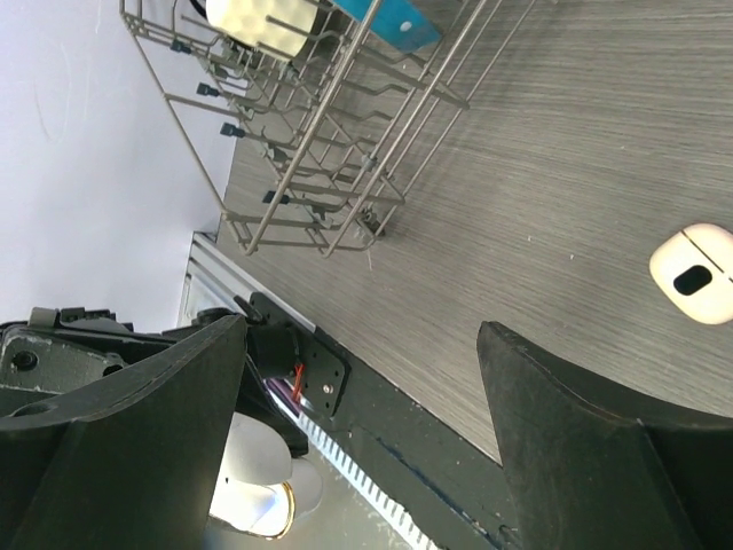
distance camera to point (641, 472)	61 mm
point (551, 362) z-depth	101 mm
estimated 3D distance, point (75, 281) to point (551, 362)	712 mm
